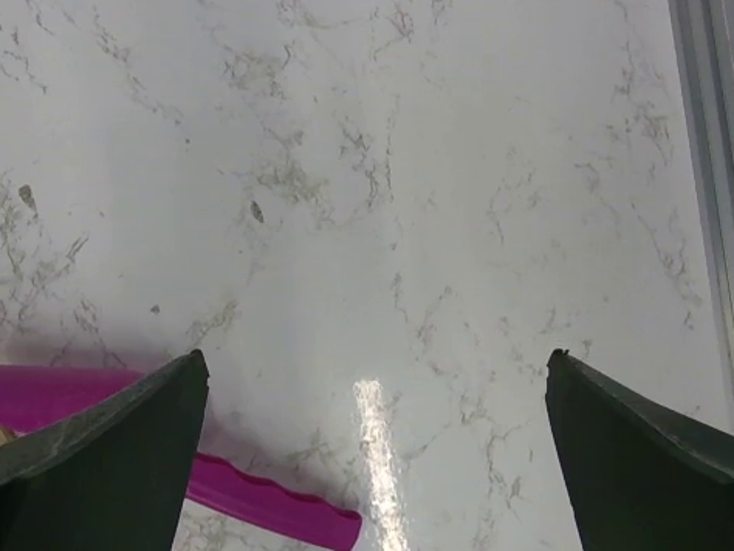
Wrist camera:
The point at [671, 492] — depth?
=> 8 cm.
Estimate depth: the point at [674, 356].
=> 38 cm.
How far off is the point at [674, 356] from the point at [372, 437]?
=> 20 cm.
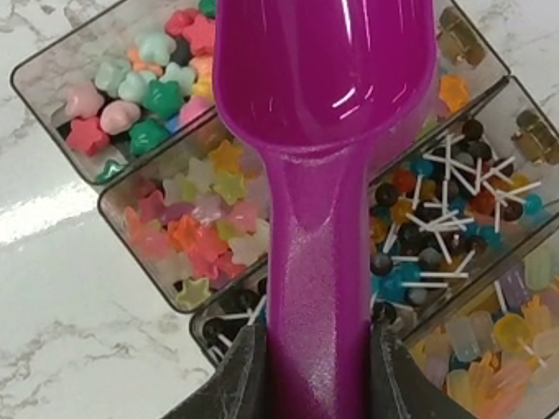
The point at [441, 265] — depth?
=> 38 cm.
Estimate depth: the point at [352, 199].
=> 14 cm.
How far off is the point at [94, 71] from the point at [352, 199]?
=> 31 cm.
